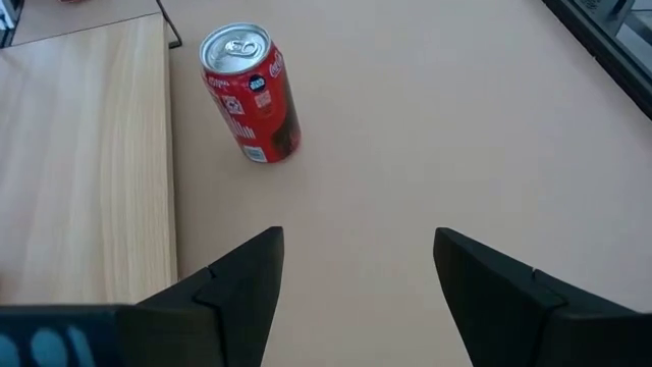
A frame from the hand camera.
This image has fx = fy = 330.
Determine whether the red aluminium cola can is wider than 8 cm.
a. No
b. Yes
a.
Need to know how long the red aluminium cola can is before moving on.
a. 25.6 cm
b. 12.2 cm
b.
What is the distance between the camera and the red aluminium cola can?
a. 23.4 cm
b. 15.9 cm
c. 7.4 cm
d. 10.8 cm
a.
